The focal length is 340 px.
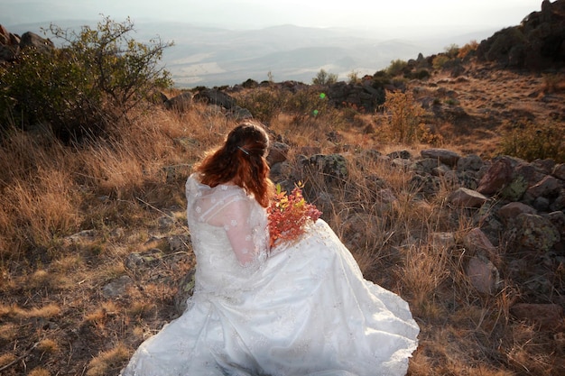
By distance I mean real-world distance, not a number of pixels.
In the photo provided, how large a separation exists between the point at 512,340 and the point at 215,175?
2841mm

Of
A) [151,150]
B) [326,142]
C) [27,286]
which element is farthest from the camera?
[326,142]

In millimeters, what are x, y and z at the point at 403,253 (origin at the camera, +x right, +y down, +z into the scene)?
(1353, 734, 3779)

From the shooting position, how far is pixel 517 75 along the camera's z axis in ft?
63.0

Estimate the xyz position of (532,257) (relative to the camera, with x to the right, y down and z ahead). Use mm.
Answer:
(2741, 763, 3725)

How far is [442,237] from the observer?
12.4 feet

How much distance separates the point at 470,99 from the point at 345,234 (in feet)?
52.8

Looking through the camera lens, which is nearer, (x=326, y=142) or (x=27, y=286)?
(x=27, y=286)

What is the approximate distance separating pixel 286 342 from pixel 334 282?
536mm

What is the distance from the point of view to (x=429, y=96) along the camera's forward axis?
58.0 ft

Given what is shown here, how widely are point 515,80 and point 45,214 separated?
22.1 meters

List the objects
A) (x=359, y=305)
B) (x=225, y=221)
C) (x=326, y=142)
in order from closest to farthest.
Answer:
(x=225, y=221), (x=359, y=305), (x=326, y=142)

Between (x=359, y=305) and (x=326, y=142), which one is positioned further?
(x=326, y=142)

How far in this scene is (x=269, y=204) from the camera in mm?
2590

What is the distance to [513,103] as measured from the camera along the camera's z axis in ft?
49.0

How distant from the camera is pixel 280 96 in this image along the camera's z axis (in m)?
10.9

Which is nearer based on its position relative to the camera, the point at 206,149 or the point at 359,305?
the point at 359,305

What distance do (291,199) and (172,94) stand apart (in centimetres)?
1064

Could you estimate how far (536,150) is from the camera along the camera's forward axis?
24.1 ft

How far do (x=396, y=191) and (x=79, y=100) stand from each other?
18.9 feet

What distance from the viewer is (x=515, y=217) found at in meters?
4.05

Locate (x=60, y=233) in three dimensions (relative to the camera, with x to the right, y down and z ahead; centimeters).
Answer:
(-265, 55, 405)

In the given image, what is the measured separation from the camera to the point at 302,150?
620 cm
